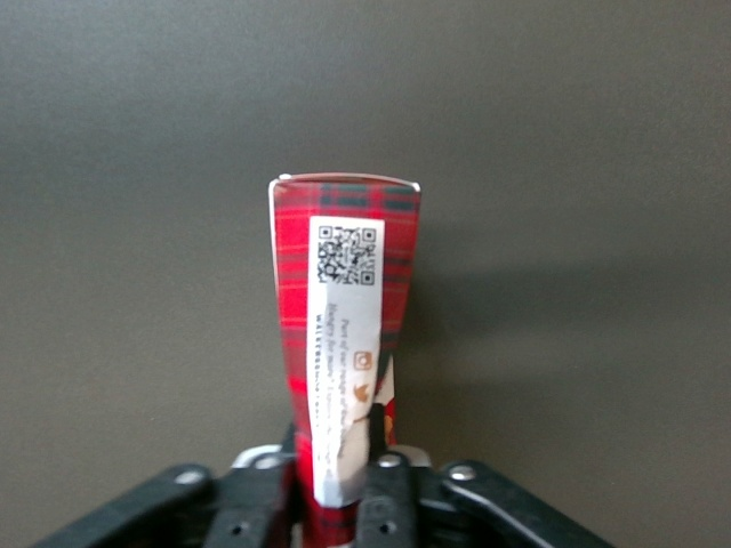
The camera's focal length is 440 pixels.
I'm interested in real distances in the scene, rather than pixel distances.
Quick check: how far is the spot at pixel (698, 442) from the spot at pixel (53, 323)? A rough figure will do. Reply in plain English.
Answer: 0.33 metres or so.
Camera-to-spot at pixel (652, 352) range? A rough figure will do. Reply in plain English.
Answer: It's 0.22 metres away.
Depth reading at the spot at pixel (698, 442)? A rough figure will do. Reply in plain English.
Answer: Looks like 0.23 metres.
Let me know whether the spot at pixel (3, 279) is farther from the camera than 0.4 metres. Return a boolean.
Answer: False
